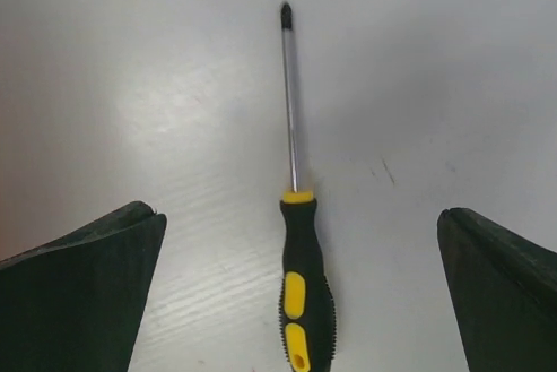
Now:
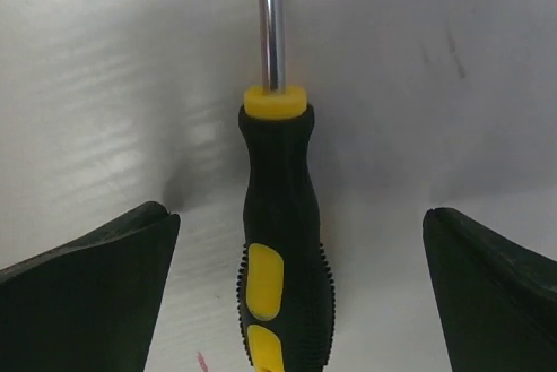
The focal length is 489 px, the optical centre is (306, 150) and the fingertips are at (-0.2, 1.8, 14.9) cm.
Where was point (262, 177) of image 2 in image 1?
[291, 233]
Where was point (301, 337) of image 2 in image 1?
[317, 336]
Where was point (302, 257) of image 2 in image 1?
[315, 277]
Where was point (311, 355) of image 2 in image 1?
[323, 346]
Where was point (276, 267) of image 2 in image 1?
[300, 284]
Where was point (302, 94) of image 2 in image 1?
[311, 192]
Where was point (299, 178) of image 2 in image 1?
[311, 233]
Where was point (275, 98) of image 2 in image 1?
[298, 193]
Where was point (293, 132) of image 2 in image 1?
[308, 208]
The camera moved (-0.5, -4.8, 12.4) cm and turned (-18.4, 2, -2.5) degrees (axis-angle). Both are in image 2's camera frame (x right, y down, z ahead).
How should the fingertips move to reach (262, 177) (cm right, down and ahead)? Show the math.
Match in image 1: (291, 233)
Lens distortion: small
Without the rotation = (291, 233) rotated by (18.4, -2, 2.5) degrees = (274, 74)
Disparity in y = 74 - 177 = -103 px
Pixels from centre = 74 - 150 = -76 px
Depth = (focal length × move down - pixels from centre × move ahead) / disparity = (489 × (-4.8) - (-76) × 12.4) / (-103) = (-2347.2 - (-942.4)) / (-103) = -1404.8 / (-103) = 13.6 cm
Right of the camera = (x - centre x) × depth / focal length = (262 - 306) × 13.6 / 489 = -1.2 cm
Down from the camera = (y - centre y) × depth / focal length = (177 - 150) × 13.6 / 489 = 0.8 cm
From the fingertips = (right, down, depth) - fingertips = (-1.2, 0.8, 13.6) - (-0.2, 1.8, 14.9) = (-1.0, -1.0, -1.3) cm
Would closing now pinch that exact spot? maybe
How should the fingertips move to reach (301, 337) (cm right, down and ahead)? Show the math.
Match in image 1: (317, 336)
Lens distortion: small
Without the rotation = (317, 336) rotated by (18.4, -2, 2.5) degrees = (295, 171)
Disparity in y = 171 - 337 = -166 px
Pixels from centre = 171 - 150 = 21 px
Depth = (focal length × move down - pixels from centre × move ahead) / disparity = (489 × (-4.8) - 21 × 12.4) / (-166) = (-2347.2 - 260.4) / (-166) = -2607.6 / (-166) = 15.7 cm
Right of the camera = (x - centre x) × depth / focal length = (301 - 306) × 15.7 / 489 = -0.2 cm
Down from the camera = (y - centre y) × depth / focal length = (337 - 150) × 15.7 / 489 = 6.0 cm
From the fingertips = (right, down, depth) - fingertips = (-0.2, 6.0, 15.7) - (-0.2, 1.8, 14.9) = (0.0, 4.2, 0.8) cm
Would closing now pinch that exact spot? no
